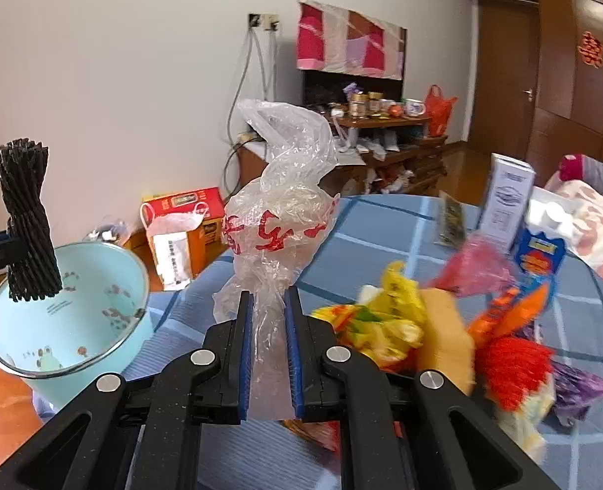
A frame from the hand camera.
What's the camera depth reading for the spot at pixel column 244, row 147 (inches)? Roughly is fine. 56
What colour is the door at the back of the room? The door is brown.
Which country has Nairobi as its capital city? Nairobi is the capital city of Kenya.
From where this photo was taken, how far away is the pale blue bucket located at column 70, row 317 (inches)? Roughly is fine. 14
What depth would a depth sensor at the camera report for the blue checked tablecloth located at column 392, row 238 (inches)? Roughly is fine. 15
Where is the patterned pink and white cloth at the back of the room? Draped over the television
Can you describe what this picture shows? A black gripper holds a crumpled clear plastic bag with red markings above a cloth-covered surface scattered with wrappers and other items, in a home interior.
